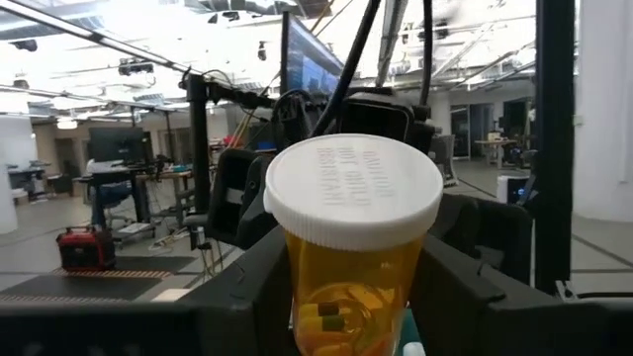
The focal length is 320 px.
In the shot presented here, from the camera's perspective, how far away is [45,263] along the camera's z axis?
3388mm

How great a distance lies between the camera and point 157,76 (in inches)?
196.01

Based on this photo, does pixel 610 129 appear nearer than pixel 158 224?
Yes

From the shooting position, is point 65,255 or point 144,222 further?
point 144,222

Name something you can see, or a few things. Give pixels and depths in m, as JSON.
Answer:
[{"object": "amber bottle", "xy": [348, 267], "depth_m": 0.080}]

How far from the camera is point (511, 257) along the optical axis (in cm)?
17.3

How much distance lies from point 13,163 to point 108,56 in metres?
2.120

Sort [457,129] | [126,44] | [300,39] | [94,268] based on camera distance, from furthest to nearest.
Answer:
[457,129], [126,44], [94,268], [300,39]

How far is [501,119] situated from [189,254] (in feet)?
16.056

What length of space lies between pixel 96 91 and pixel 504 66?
20.916ft

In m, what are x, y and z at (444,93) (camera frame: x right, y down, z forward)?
(2.023, -1.410, 5.146)

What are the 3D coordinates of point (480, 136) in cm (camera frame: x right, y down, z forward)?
(258.1, -70.3, 510.8)

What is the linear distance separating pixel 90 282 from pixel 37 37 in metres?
3.474

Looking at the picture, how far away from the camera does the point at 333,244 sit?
0.238ft

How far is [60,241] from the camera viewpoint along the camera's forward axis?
125.44 inches

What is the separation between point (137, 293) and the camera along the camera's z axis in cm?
265.9

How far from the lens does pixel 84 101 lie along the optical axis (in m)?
5.002

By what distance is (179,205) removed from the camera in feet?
14.810
